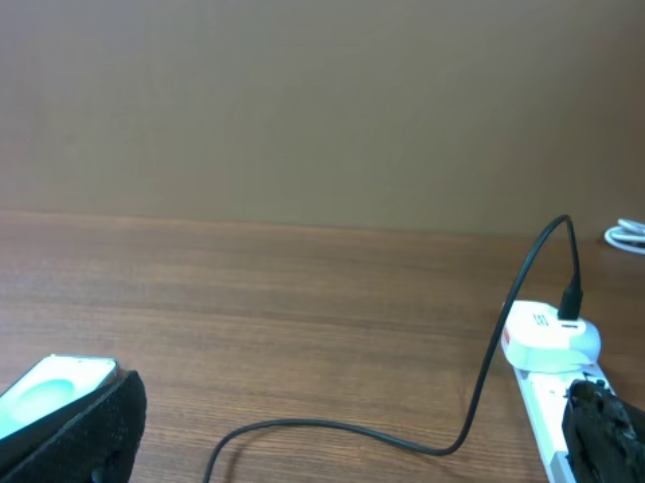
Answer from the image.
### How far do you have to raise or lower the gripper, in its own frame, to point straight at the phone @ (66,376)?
17.1cm down

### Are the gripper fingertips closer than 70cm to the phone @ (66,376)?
Yes

